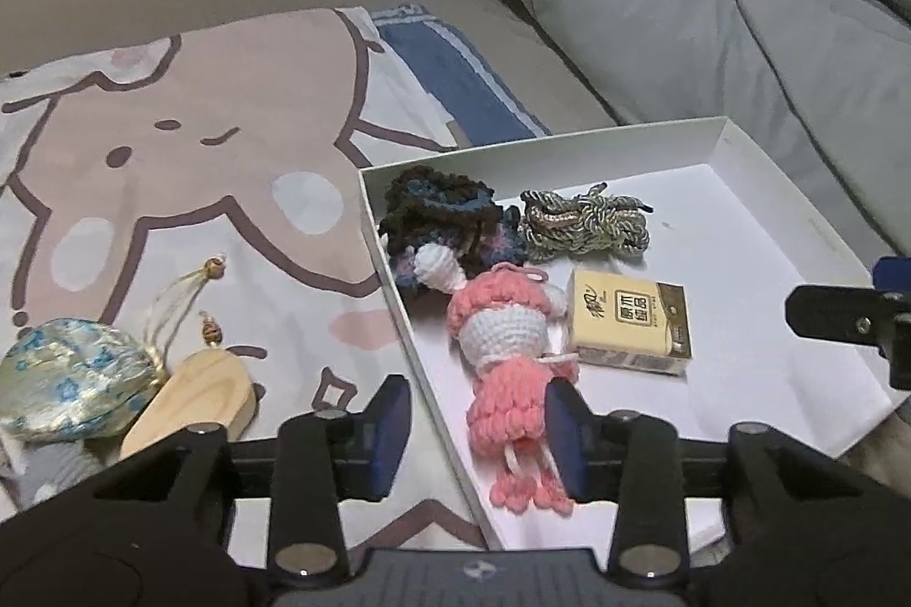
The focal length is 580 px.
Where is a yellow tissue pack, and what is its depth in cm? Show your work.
Pixel: (624, 320)
Opposite edges: (623, 368), (635, 277)
Size in pixels = √((635 - 623)² + (368 - 277)²) = 92 px
Actual size ≈ 5.6 cm
Depth = focal length × actual size / size in pixels = 580 × 5.6 / 92 = 35.3 cm
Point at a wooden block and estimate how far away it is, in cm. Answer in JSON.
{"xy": [213, 387], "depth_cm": 27.7}
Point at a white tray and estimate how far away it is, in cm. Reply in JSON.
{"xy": [732, 229], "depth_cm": 43.8}
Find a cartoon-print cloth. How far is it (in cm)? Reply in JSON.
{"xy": [65, 187], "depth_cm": 36.1}
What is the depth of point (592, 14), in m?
0.546
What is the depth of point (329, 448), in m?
0.094
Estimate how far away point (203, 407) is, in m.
0.269
